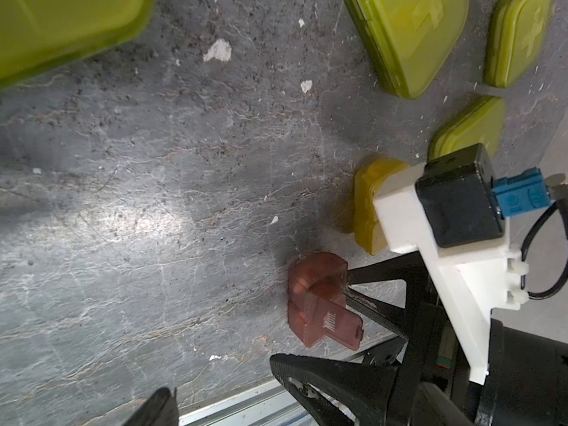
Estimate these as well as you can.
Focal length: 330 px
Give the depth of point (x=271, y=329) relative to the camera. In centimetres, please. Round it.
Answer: Approximately 23 centimetres.
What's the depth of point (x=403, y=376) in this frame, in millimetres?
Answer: Approximately 141 millimetres.
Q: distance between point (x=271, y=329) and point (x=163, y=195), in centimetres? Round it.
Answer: Approximately 13 centimetres.
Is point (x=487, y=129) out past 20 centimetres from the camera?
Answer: Yes.
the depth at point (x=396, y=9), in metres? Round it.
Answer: Approximately 0.16 metres.
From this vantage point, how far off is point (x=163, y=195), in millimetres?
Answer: Approximately 145 millimetres.
